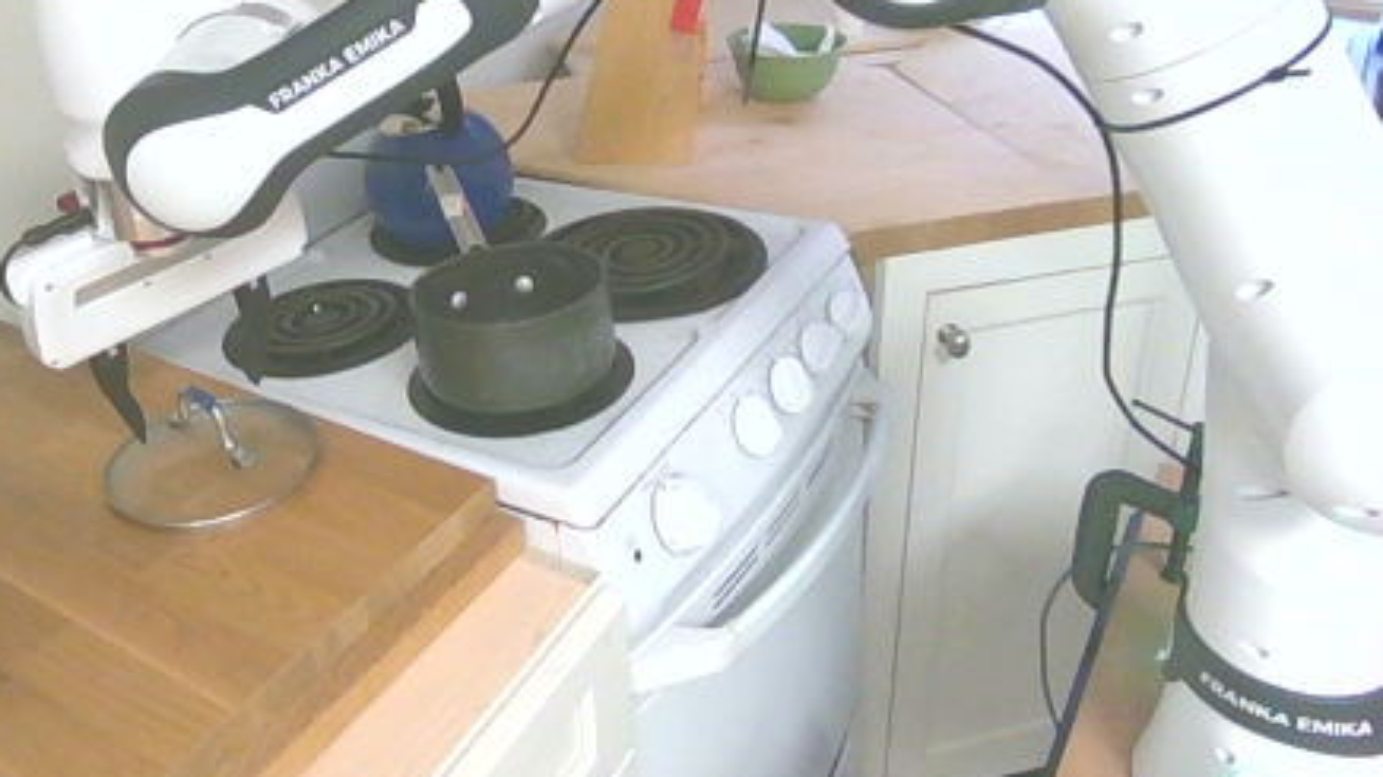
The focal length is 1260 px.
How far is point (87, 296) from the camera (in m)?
0.810
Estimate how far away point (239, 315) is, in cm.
90.5
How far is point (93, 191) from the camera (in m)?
0.780
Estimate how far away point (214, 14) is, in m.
0.733
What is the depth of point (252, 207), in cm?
67.4
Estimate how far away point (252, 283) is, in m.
0.901
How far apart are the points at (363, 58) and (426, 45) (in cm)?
3.3
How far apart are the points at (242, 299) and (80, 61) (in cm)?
23.4
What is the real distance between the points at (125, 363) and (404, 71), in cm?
34.9
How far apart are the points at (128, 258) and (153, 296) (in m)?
0.037
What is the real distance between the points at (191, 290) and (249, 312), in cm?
6.1
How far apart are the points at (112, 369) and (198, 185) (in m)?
0.250
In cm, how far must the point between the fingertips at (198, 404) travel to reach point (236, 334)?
6.0
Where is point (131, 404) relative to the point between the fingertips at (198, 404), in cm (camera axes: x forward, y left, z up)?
-5.3, 3.2, 0.8
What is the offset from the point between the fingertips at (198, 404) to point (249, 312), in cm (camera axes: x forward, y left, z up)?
-1.7, -4.1, 6.9
